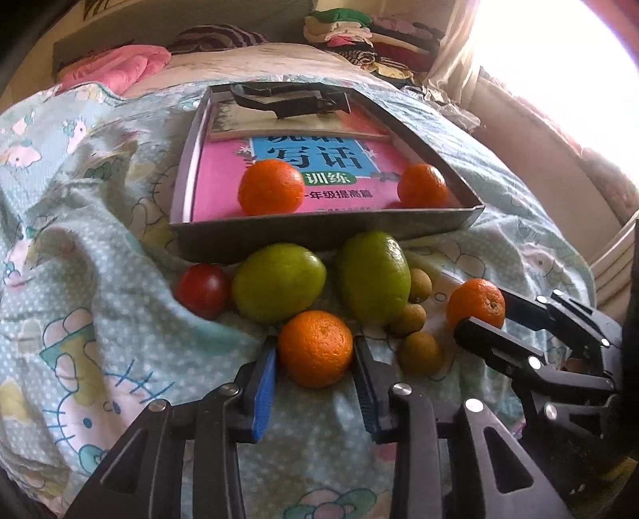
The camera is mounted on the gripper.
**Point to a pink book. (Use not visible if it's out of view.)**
(224, 188)

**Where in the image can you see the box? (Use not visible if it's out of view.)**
(320, 236)

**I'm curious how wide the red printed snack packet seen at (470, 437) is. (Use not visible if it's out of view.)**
not visible

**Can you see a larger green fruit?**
Yes.

